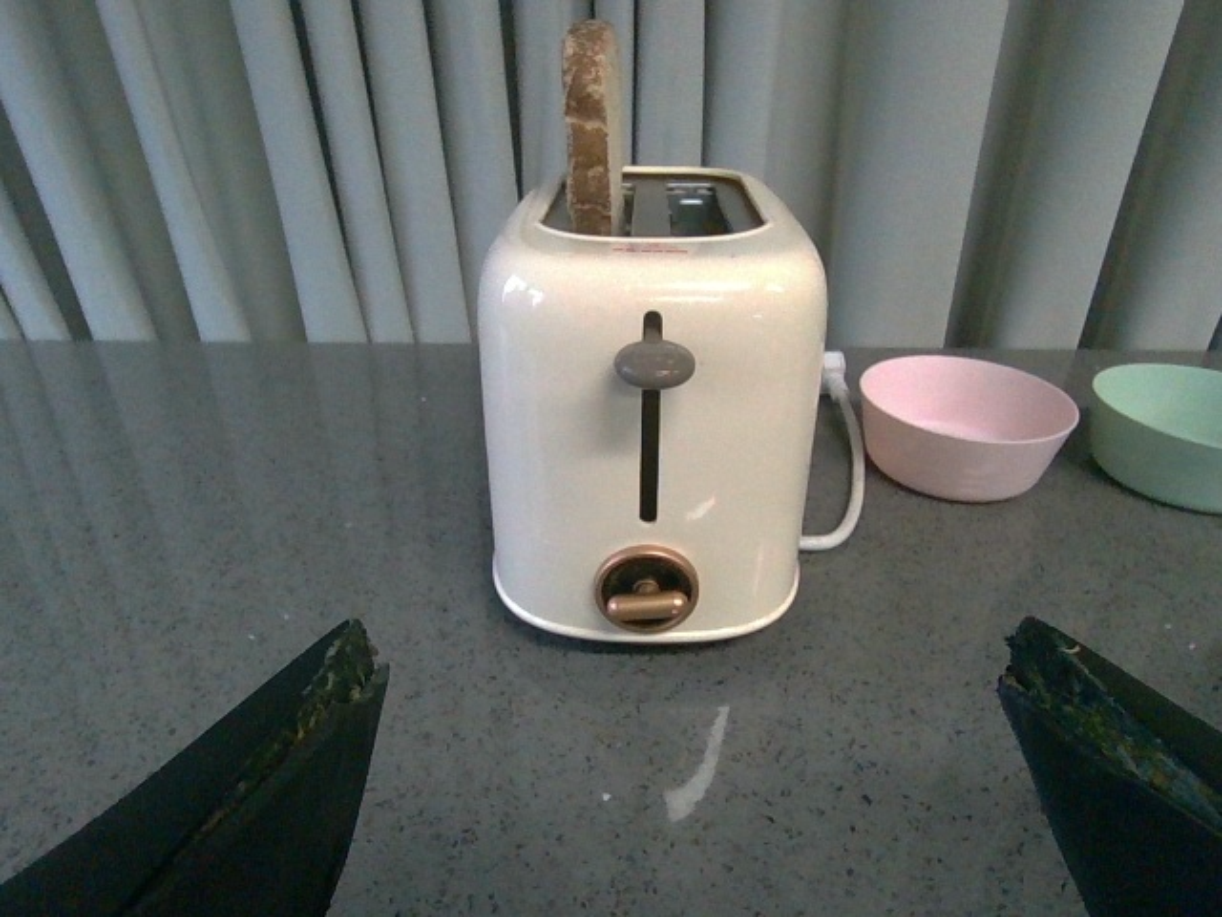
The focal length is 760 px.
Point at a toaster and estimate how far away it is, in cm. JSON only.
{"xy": [652, 354], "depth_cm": 22.3}
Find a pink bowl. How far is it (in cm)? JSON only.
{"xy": [957, 409], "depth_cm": 48.3}
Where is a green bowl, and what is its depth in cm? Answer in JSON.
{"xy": [1177, 440], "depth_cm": 38.8}
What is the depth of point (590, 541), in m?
0.275
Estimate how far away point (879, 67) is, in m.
0.522
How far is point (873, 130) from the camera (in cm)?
54.4
